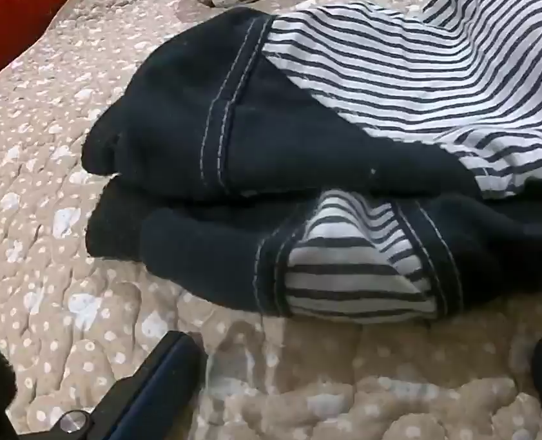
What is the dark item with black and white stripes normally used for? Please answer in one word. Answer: Wearing
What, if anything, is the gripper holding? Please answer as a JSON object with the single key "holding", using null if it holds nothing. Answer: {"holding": null}
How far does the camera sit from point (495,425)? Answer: Roughly 7.7 centimetres.
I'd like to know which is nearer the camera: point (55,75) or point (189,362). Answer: Point (189,362).
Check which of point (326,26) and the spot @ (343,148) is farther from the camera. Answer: Point (326,26).
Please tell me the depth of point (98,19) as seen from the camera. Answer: Roughly 40.8 centimetres.
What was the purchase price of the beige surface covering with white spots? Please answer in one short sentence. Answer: The photo does not show what the covering cost, so I cannot tell.
